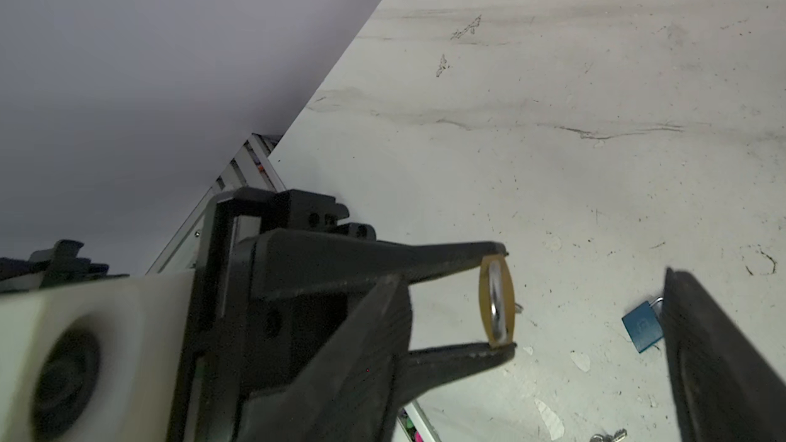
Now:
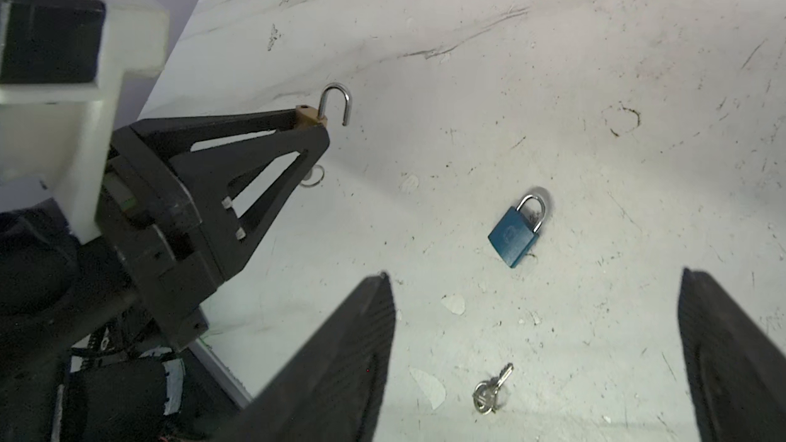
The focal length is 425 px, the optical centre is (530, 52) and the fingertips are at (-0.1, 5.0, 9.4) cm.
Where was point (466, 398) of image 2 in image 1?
[582, 441]
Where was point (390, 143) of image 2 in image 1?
[539, 201]
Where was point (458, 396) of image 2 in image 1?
[575, 438]
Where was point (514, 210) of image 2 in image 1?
[648, 305]
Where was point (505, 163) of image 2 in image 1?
[643, 258]
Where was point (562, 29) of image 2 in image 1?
[713, 159]
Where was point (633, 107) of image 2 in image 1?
[771, 255]
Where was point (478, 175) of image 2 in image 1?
[616, 260]
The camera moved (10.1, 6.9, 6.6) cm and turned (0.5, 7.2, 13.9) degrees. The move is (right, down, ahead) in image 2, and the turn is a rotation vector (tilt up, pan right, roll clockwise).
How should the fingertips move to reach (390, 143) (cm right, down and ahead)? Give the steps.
Same point in image 1: (539, 201)
Lens distortion: small
Corrected for the turn = (539, 201) rotated by (-0.5, -7.2, -13.9) degrees = (522, 205)
Parallax in x = 522 - 390 = 132 px
Pixels from centre = 522 - 530 = -8 px
Depth = (focal length * move right - pixels from centre * move ahead) / parallax = (425 * 10.1 - (-8) * 6.6) / 132 = (4292.5 - (-52.8)) / 132 = 4345.3 / 132 = 32.9 cm
Right of the camera ~ -10.8 cm
Down from the camera ~ 6.6 cm
Offset = (right, down, depth) - fingertips = (-10.8, 6.6, 32.9) - (-0.1, 5.0, 9.4) = (-10.7, 1.6, 23.5) cm
Between the fingers? no
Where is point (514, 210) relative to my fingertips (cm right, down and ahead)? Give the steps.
Same point in image 1: (648, 305)
Lens distortion: small
Corrected for the turn = (648, 305) rotated by (-0.5, -7.2, -13.9) degrees = (648, 273)
Parallax in x = 648 - 514 = 134 px
Pixels from centre = 648 - 530 = 118 px
Depth = (focal length * move right - pixels from centre * move ahead) / parallax = (425 * 10.1 - 118 * 6.6) / 134 = (4292.5 - 778.8) / 134 = 3513.7 / 134 = 26.2 cm
Right of the camera ~ -1.0 cm
Down from the camera ~ 9.1 cm
Offset = (right, down, depth) - fingertips = (-1.0, 9.1, 26.2) - (-0.1, 5.0, 9.4) = (-0.9, 4.1, 16.8) cm
Between the fingers? no
